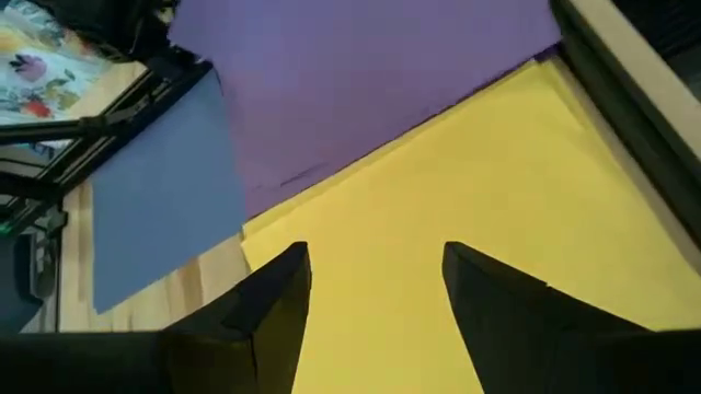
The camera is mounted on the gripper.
Is the separation between the yellow sheet at 502,180 and the tool tip below 11 inches? Answer: yes
Under 20 inches from my fingertips to the purple sheet at 342,69? Answer: yes
